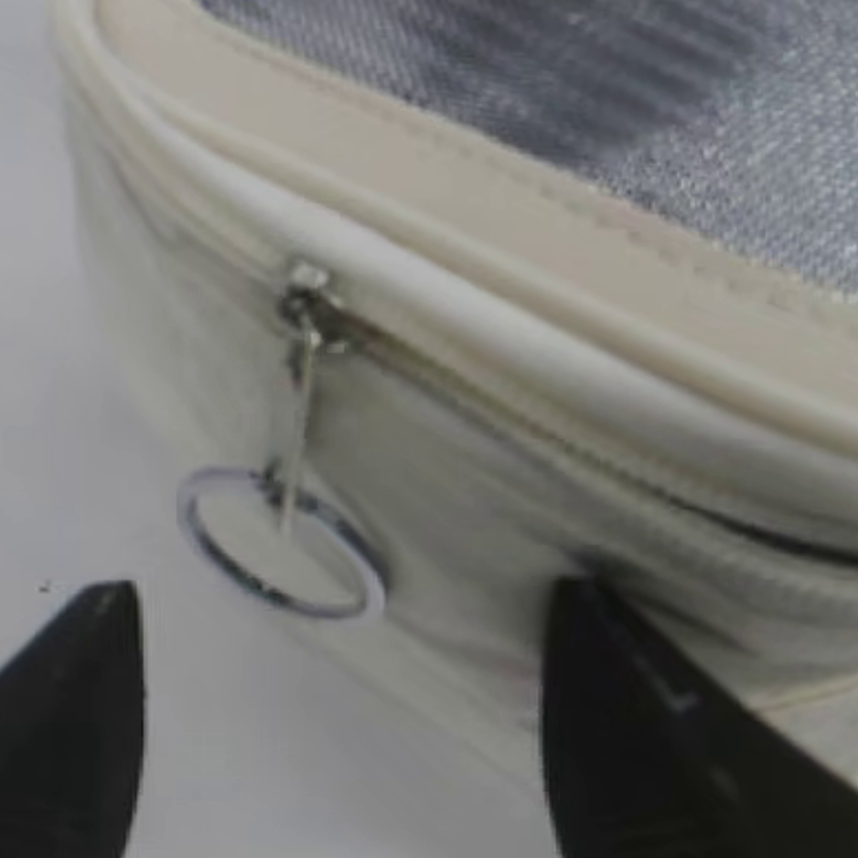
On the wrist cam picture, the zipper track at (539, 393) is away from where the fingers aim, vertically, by 3.8 centimetres up.
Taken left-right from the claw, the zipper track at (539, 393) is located 1.8 centimetres to the right.
